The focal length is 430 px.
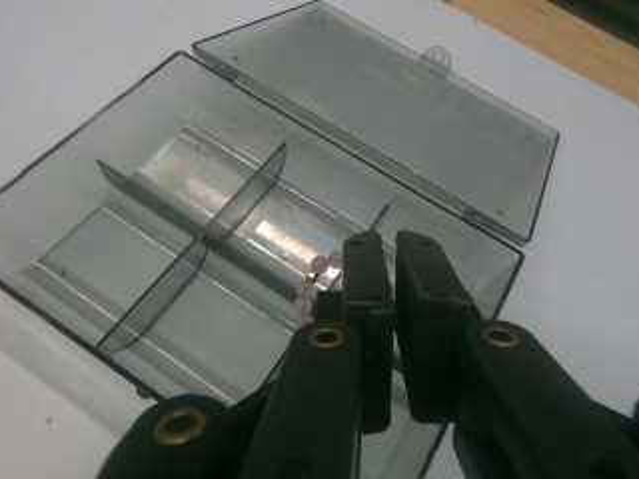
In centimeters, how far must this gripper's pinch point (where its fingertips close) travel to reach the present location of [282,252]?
10.4

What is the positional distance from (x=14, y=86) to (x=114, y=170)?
10.0 centimetres

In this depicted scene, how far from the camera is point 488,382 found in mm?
60

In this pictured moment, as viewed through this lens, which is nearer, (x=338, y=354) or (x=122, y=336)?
(x=338, y=354)

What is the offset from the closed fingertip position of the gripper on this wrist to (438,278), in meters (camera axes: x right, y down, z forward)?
(0.008, -0.001, -0.031)

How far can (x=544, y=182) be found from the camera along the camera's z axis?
0.775ft

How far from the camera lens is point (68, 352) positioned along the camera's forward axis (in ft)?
0.60

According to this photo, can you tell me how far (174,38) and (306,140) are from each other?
0.418ft

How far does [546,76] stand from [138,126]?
254 mm

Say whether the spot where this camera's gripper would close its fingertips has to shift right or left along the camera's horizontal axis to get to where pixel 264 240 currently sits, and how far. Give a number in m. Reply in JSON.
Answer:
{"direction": "left", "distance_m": 0.041}

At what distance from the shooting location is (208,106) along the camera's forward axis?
226 millimetres

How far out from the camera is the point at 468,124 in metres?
0.26

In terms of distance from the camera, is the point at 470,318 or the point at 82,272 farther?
the point at 82,272

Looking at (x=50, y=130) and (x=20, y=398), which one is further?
(x=50, y=130)

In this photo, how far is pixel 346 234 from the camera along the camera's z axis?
21.9 cm

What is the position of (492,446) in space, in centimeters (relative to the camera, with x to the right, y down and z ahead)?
(2.5, 3.0, 6.1)

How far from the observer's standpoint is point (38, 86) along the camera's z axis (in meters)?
0.24

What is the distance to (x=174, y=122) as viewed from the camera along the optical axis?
0.23 meters

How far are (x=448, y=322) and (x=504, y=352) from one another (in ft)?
0.04

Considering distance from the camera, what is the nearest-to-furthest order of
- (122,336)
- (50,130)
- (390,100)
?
(122,336)
(50,130)
(390,100)

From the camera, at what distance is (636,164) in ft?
0.85

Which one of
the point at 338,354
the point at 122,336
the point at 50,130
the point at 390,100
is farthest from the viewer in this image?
the point at 390,100

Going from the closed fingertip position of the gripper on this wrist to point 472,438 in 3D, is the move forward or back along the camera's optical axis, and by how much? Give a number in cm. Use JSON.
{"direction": "back", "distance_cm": 4.4}

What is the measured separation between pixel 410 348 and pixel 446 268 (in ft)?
0.06

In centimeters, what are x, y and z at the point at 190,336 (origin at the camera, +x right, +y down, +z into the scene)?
(-5.5, 4.2, 18.9)

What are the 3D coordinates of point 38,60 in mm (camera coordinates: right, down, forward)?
(-156, -99, 247)
